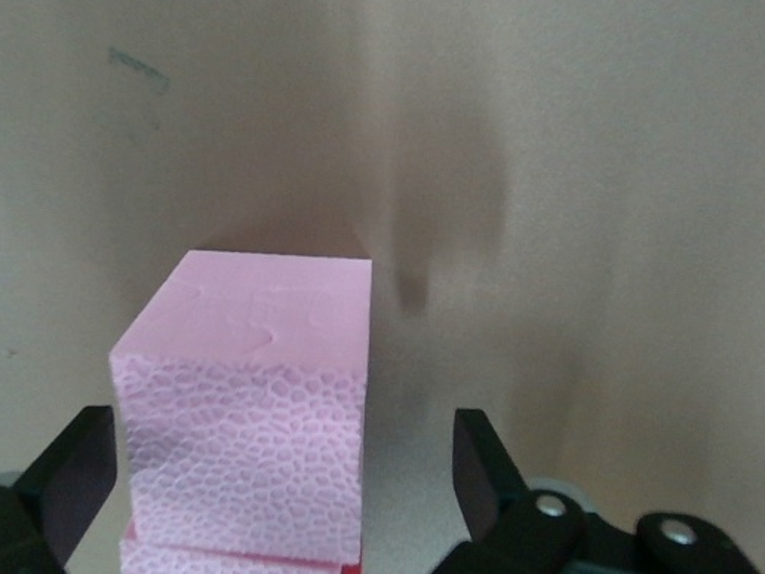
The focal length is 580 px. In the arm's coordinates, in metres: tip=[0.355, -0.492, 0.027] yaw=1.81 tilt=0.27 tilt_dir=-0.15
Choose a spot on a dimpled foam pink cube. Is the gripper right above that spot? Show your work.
Dimpled foam pink cube: at (249, 411)
Spot straight below the gripper: (284, 441)
Offset right in the image ≈ -0.003 m
Offset up in the image ≈ 0.029 m
Image right, in the arm's axes = (cos(yaw), sin(yaw)) = (cos(1.81), sin(1.81)) = (-0.237, 0.972)
Image up, in the arm's axes = (-sin(yaw), cos(yaw)) = (-0.972, -0.237)
Move = offset right × image right + offset up × image up = -0.003 × (-0.237, 0.972) + 0.029 × (-0.972, -0.237) = (-0.027, -0.010) m
New position = tip + move = (0.355, -0.492) + (-0.027, -0.010) = (0.328, -0.502) m
Distance to move = √((-0.027)² + (-0.010)²) = 0.029 m
Lined up (within 0.02 m)? 0.029 ≥ 0.02, so no
